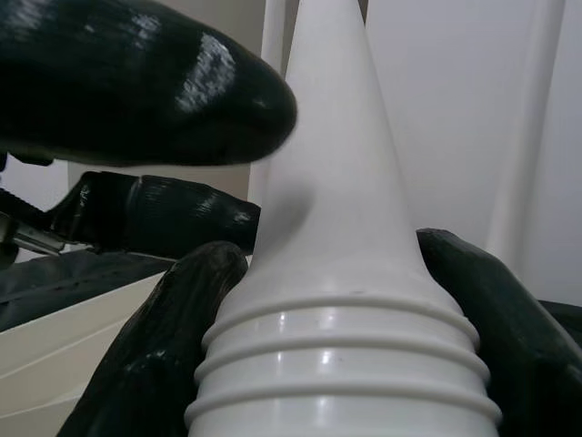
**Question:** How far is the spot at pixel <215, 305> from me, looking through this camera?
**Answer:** 70 millimetres.

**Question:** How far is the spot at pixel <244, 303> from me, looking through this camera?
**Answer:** 62 millimetres.

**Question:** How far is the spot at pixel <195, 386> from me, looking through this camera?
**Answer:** 61 millimetres.

